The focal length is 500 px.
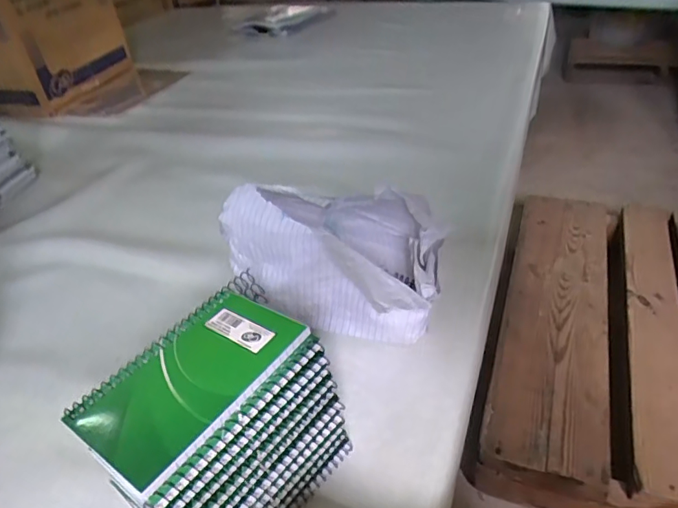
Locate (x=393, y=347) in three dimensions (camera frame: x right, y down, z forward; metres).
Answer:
(0.048, 0.082, 0.440)

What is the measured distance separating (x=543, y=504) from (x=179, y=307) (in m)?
0.934

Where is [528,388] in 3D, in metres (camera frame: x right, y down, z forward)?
(0.428, 0.304, 1.134)

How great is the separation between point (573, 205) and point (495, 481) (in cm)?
91.7

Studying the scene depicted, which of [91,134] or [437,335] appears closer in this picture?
[437,335]

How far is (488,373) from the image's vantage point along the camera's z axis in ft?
3.860

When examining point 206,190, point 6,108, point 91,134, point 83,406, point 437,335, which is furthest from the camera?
point 6,108

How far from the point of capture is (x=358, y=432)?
15.30 inches

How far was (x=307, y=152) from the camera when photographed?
32.07 inches

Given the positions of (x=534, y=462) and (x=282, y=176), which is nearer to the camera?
(x=282, y=176)

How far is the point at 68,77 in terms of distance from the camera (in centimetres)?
104.5

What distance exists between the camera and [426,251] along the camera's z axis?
431mm

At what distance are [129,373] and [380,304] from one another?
168 mm

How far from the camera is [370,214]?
50.3cm

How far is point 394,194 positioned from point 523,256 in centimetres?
116.2

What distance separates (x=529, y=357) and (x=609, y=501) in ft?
1.105

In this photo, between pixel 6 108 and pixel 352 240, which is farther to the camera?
pixel 6 108

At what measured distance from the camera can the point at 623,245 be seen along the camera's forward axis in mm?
1494

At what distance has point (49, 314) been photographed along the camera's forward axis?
0.535 metres

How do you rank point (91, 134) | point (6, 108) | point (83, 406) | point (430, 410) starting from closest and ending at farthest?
point (83, 406), point (430, 410), point (91, 134), point (6, 108)

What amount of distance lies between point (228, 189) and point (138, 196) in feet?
0.441

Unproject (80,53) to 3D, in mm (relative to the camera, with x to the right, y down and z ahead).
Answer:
(-541, -419, 1055)

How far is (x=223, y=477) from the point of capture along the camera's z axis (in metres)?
0.284
